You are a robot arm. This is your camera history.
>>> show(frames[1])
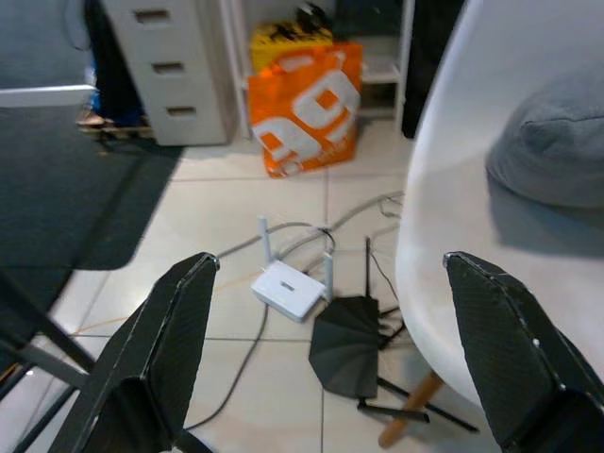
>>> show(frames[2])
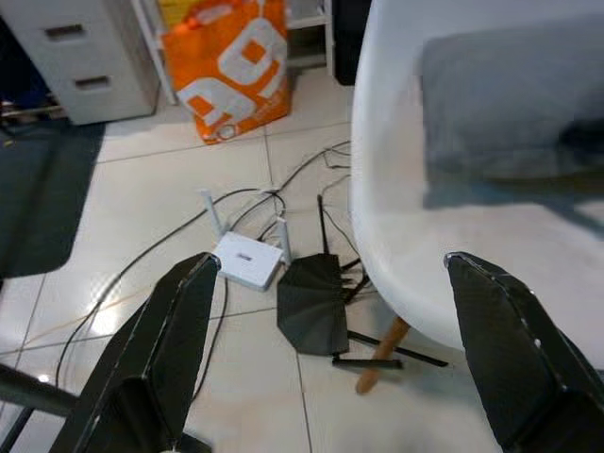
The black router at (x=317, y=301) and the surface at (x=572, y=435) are 74.1 cm apart.
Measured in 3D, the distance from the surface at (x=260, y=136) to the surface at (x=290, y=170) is 16.7 cm.
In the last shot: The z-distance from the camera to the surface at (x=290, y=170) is 101.7 cm.
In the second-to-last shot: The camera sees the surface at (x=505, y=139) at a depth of 42.5 cm.
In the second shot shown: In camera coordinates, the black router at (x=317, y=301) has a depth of 79.7 cm.
